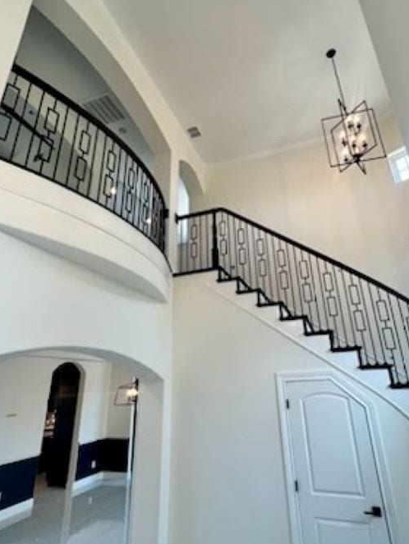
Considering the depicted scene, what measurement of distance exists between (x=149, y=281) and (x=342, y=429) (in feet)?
8.97

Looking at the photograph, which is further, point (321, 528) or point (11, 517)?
point (11, 517)

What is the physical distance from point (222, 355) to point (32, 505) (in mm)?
5441

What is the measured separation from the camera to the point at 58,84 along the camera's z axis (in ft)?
17.7

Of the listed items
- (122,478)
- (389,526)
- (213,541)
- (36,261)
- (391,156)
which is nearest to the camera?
(36,261)

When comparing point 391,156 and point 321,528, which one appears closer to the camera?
point 321,528

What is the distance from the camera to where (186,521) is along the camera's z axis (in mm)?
4093

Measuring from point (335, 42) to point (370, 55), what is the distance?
0.68m

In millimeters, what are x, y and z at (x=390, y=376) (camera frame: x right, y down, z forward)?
(2064, 1148, 3660)

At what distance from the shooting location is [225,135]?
264 inches

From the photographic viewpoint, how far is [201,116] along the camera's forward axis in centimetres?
620

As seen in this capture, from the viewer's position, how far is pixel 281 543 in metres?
3.67

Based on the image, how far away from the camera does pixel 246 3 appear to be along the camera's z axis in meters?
4.29

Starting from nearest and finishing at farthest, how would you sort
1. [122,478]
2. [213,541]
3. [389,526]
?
[389,526], [213,541], [122,478]

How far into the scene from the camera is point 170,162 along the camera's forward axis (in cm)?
578

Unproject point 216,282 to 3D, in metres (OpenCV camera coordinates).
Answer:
(0.18, 0.14, 4.81)

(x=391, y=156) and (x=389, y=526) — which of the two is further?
(x=391, y=156)

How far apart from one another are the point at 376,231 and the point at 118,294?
179 inches

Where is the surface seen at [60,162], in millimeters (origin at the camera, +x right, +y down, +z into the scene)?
(-2879, -2207, 6783)

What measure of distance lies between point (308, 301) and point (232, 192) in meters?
2.99

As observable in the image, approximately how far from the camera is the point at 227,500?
3975 mm

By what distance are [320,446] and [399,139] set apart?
5.35 meters

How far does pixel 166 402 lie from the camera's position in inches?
176
